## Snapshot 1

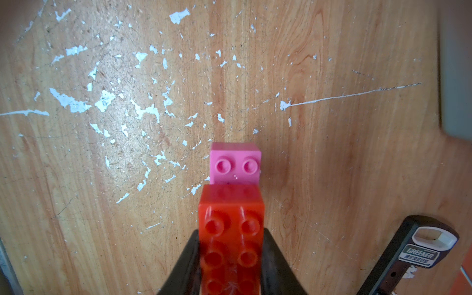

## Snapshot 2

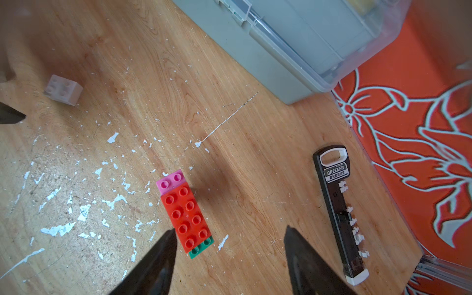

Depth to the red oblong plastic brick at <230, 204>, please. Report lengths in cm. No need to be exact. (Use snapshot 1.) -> 8 cm.
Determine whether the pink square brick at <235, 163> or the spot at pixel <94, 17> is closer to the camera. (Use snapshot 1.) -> The pink square brick at <235, 163> sits closer.
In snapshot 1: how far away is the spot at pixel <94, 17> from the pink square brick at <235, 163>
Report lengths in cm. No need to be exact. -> I'd say 19 cm.
